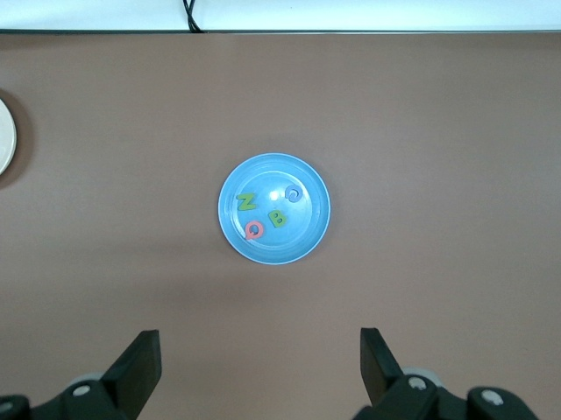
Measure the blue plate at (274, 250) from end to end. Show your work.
True size ~ 20.2 cm
Edges: (217, 209), (330, 209)
Size in pixels = 330 - 217 = 113 px
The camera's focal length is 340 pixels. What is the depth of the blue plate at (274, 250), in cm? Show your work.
Depth = focal length * true size / size in pixels = 340 * 20.2 / 113 = 60.8 cm
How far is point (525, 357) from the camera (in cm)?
62.9
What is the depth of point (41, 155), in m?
0.62
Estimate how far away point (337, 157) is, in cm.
62.6
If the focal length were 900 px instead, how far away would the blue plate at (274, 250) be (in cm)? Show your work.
Depth = focal length * true size / size in pixels = 900 * 20.2 / 113 = 160.9 cm
